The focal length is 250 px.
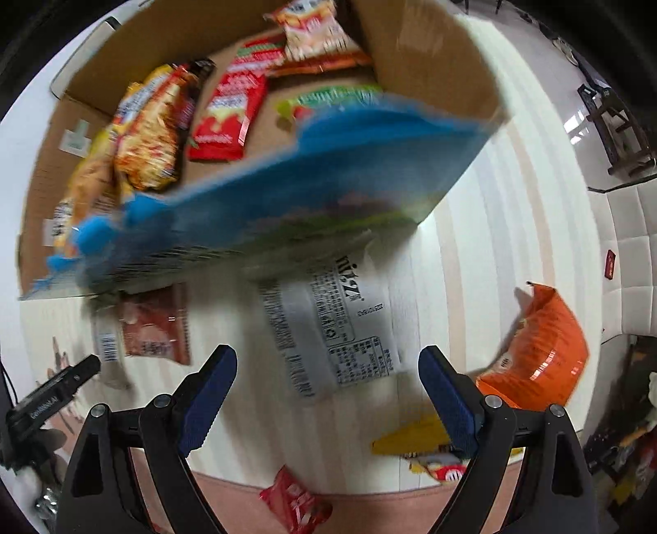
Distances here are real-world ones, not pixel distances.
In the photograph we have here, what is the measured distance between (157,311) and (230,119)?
173 millimetres

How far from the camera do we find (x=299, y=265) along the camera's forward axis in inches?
6.76

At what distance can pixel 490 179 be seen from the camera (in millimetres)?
148

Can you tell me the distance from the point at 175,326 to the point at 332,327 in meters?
0.136

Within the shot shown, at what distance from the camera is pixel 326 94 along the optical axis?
0.147m

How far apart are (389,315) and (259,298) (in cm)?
9.1

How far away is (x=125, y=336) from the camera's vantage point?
0.645 feet

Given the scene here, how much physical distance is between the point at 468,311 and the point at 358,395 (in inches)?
3.81

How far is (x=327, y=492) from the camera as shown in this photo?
169mm

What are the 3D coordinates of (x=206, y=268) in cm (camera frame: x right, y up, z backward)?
(-9.3, 0.9, -18.4)

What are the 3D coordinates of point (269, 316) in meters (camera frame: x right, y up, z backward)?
(-0.039, -0.026, -0.172)

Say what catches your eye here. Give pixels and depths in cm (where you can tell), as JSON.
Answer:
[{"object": "orange bag", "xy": [542, 353]}, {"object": "red packet", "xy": [230, 115], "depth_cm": 15.9}, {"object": "cardboard box", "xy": [431, 54]}, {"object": "green-topped bag", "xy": [329, 97]}, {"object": "yellow-and-orange noodle bag", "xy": [152, 136], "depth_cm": 15.2}, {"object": "white packet", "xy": [337, 329], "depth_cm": 16.7}]

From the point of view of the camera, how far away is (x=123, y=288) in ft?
0.626

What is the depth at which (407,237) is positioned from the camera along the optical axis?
160 millimetres

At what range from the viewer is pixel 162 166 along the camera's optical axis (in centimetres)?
16.2
